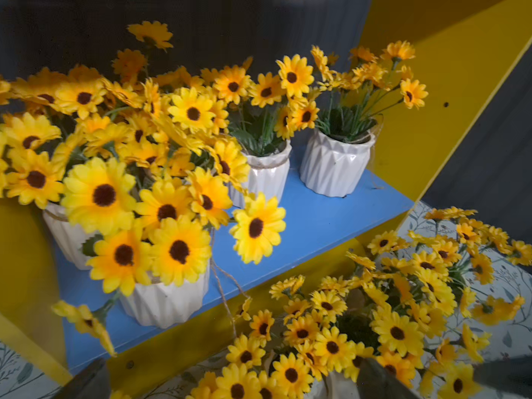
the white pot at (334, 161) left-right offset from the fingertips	Right by 14.2 cm
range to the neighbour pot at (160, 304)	21.0 cm
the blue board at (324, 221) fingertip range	29.0 cm
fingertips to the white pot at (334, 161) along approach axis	29.0 cm
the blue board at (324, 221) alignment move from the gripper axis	Right by 12.7 cm and down by 6.4 cm
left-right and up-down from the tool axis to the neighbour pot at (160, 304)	Left by 5.9 cm and down by 6.1 cm
